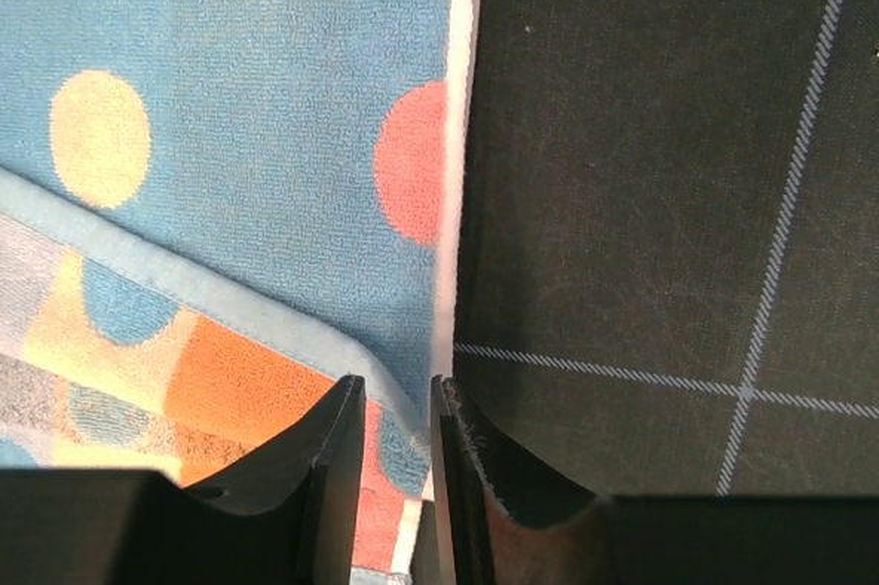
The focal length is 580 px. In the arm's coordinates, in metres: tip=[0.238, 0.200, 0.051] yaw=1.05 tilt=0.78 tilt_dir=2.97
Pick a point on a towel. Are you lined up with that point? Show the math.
Towel: at (198, 170)
Going straight down, the gripper lands at: (429, 370)
Offset right in the image ≈ -0.079 m
Offset up in the image ≈ 0.062 m
Image right, in the arm's axes = (cos(yaw), sin(yaw)) = (cos(1.05), sin(1.05)) = (0.498, 0.867)
Image up, in the arm's axes = (-sin(yaw), cos(yaw)) = (-0.867, 0.498)
Move = offset right × image right + offset up × image up = -0.079 × (0.498, 0.867) + 0.062 × (-0.867, 0.498) = (-0.093, -0.038) m
Target = tip + move = (0.238, 0.200) + (-0.093, -0.038) = (0.145, 0.162) m
Length of the move = √((-0.093)² + (-0.038)²) = 0.100 m
Lined up (within 0.02 m)? 0.100 ≥ 0.02, so no
